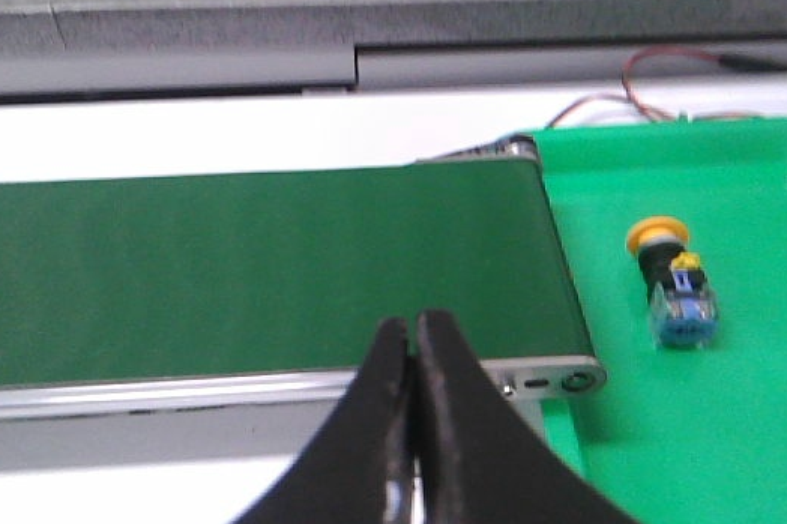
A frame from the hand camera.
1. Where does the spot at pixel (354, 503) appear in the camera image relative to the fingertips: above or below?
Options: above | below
below
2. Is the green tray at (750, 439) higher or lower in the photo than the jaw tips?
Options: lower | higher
lower
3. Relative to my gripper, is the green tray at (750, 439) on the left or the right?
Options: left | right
right
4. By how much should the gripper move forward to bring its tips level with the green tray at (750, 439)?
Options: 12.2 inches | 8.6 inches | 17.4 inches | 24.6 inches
8.6 inches
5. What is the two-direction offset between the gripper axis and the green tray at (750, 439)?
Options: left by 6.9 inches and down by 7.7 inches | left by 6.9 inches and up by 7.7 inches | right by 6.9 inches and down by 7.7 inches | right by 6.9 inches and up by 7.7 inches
right by 6.9 inches and down by 7.7 inches
